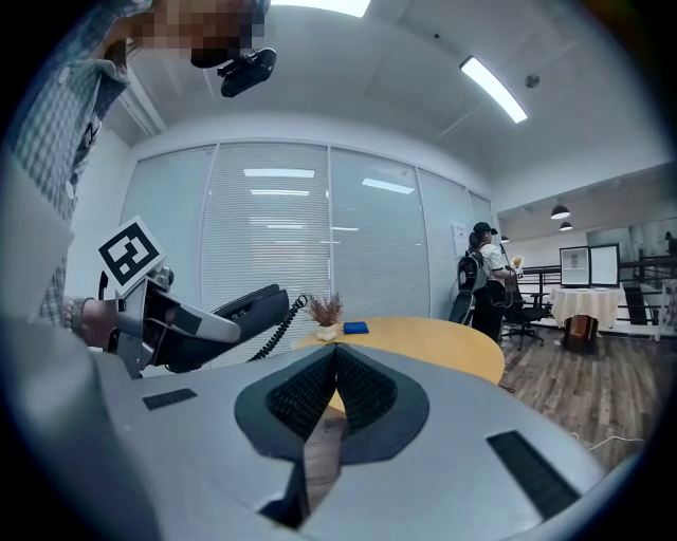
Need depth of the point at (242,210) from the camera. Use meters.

1.13 m.

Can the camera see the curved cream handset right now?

No.

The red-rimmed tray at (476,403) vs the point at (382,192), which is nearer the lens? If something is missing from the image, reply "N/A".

N/A

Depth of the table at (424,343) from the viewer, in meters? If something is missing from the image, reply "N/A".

0.65 m.

